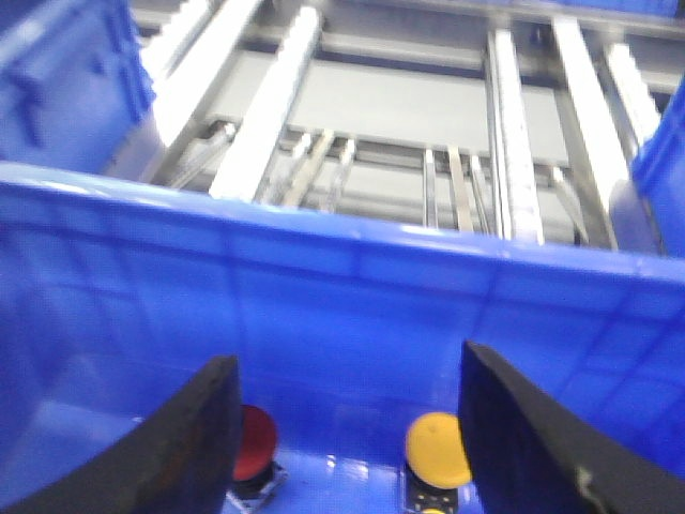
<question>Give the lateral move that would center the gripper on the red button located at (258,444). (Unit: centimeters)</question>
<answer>Just about 4.3 centimeters left.</answer>
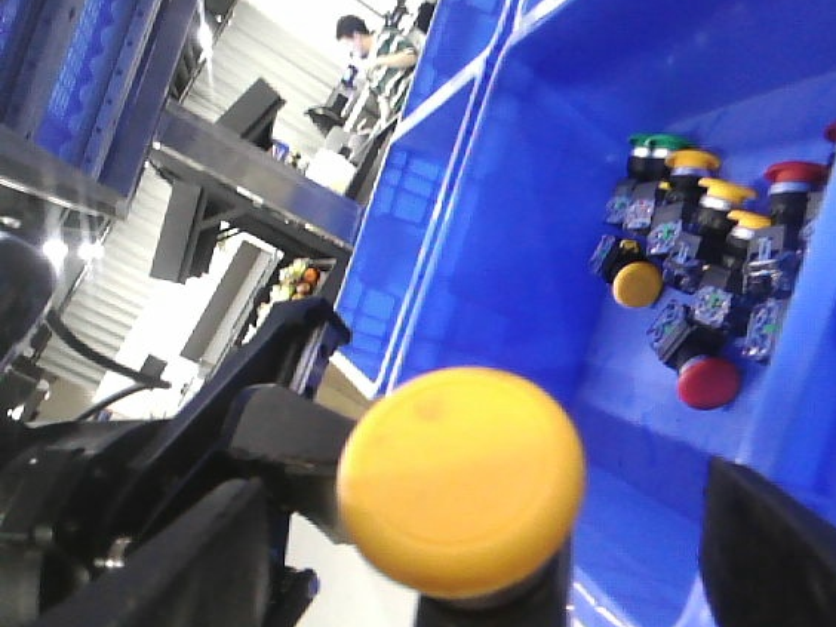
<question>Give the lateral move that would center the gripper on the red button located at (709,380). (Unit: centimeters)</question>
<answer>Just about 14.4 centimeters right.</answer>
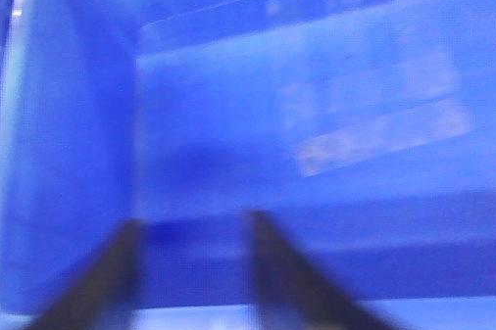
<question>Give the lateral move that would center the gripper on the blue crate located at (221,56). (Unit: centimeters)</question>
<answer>Just about 3.3 centimeters right.</answer>
